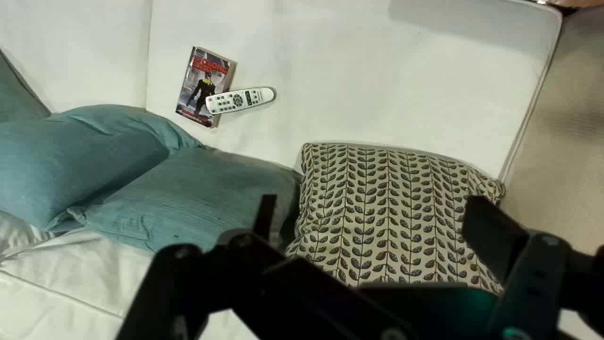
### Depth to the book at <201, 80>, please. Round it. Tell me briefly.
The book at <201, 80> sits about 85 cm away.

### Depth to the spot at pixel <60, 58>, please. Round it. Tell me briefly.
The spot at pixel <60, 58> sits about 96 cm away.

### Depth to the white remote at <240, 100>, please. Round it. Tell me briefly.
The white remote at <240, 100> sits about 84 cm away.

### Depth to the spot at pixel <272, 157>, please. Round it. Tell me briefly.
The spot at pixel <272, 157> sits about 88 cm away.

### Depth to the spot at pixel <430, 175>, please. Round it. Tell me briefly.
The spot at pixel <430, 175> sits about 70 cm away.

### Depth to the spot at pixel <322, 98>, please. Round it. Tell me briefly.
The spot at pixel <322, 98> sits about 82 cm away.

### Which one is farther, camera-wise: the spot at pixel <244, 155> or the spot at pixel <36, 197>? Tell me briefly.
That's the spot at pixel <244, 155>.

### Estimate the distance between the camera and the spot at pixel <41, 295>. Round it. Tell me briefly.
Approximately 63 cm.

